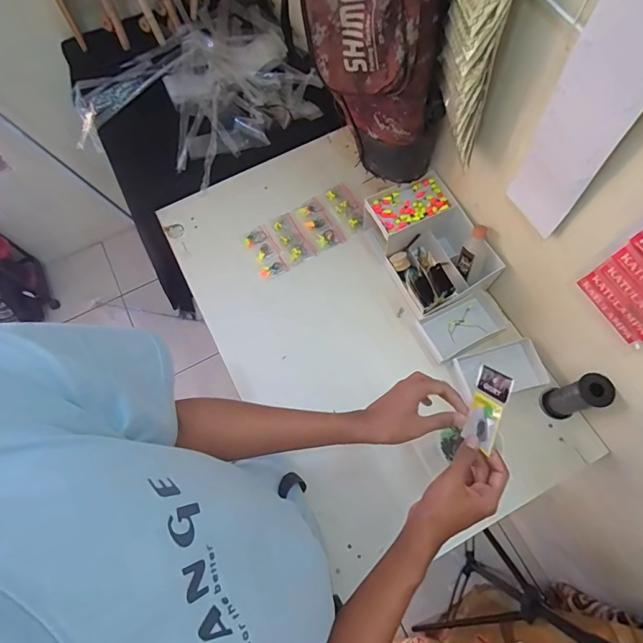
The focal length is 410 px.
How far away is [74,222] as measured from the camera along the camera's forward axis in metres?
1.443

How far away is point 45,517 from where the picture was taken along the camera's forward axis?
0.678 ft

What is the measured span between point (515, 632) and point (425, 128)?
100.6cm

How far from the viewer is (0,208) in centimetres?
131.4

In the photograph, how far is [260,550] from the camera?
333 millimetres

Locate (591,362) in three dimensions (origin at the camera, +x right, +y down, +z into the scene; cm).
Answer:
(39.9, 6.1, 60.1)

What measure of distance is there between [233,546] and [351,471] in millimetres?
391

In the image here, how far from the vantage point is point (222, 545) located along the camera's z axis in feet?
0.965

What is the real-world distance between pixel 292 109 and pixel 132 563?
89.6cm

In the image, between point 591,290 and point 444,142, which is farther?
point 444,142

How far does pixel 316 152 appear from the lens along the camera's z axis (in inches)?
35.48

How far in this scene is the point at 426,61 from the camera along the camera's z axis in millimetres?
543

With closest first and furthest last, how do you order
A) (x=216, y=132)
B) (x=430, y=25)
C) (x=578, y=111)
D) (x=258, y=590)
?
(x=258, y=590)
(x=578, y=111)
(x=430, y=25)
(x=216, y=132)

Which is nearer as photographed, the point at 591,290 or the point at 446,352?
the point at 591,290

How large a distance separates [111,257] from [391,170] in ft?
4.598

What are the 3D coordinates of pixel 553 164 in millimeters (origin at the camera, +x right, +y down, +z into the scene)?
(280, -189, 491)

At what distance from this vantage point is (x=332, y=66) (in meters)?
0.566

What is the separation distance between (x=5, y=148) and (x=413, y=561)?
1416 millimetres

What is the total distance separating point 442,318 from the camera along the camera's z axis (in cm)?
74.4

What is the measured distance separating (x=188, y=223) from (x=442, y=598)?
1.223m

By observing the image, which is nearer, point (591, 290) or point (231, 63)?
point (591, 290)

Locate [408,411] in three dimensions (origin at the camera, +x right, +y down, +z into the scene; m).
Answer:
(0.105, 0.108, 0.490)

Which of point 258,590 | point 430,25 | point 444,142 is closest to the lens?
point 258,590
